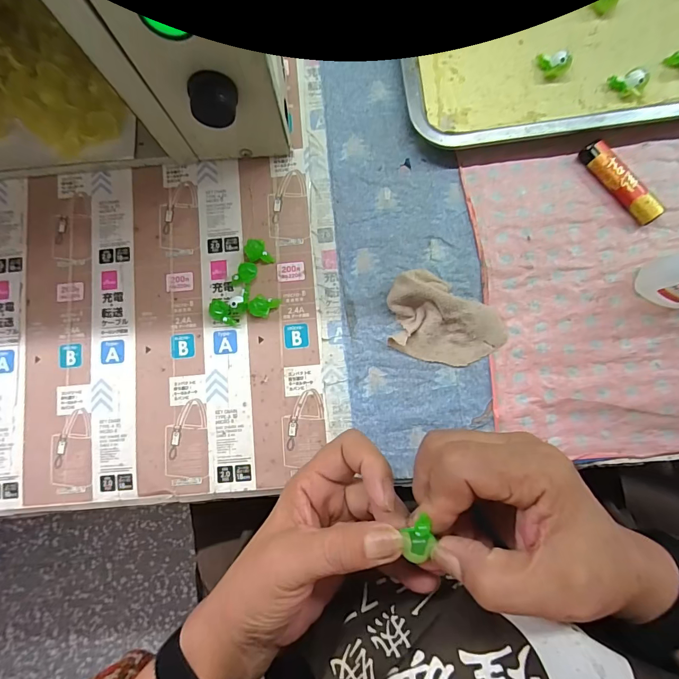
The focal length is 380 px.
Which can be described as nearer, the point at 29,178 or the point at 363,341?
the point at 363,341

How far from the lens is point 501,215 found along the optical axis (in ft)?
1.045

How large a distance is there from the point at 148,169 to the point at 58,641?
1314 mm

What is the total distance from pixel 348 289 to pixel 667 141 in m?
0.297

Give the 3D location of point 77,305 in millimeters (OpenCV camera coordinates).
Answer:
(-228, -29, 330)

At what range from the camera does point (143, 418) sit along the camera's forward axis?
314 millimetres

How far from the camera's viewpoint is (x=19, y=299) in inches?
13.09

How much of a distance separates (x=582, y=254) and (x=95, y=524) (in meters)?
1.273

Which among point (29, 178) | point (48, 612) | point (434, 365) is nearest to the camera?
point (434, 365)

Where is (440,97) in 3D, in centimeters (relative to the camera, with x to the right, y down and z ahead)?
(8.9, -21.1, 33.2)

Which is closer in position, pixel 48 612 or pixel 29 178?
pixel 29 178

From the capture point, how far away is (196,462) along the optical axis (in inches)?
12.13

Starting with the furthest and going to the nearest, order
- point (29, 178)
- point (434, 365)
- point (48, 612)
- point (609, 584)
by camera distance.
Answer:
point (48, 612), point (29, 178), point (434, 365), point (609, 584)

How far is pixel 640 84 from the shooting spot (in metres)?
0.309

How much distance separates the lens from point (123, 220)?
0.337 meters

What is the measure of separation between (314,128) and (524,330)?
0.822 feet

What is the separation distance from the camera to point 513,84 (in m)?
0.329

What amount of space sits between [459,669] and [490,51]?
17.67 inches

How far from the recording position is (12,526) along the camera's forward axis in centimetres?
106.0

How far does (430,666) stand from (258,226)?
12.45 inches

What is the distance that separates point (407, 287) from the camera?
293 mm

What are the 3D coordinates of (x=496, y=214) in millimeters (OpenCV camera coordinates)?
(132, -105, 319)

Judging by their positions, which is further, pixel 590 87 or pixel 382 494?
pixel 590 87
